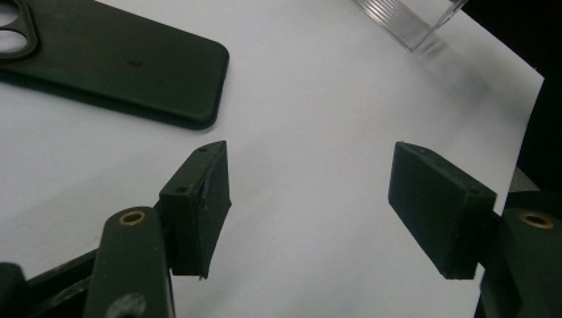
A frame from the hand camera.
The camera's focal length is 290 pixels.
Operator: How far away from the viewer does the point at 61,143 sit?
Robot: approx. 148 millimeters
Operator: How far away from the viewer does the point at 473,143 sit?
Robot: approx. 290 millimeters
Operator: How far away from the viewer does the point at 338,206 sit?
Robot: approx. 192 millimeters
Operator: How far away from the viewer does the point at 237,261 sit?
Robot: approx. 152 millimeters
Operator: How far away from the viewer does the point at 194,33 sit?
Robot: approx. 222 millimeters
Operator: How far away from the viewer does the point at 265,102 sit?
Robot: approx. 213 millimeters
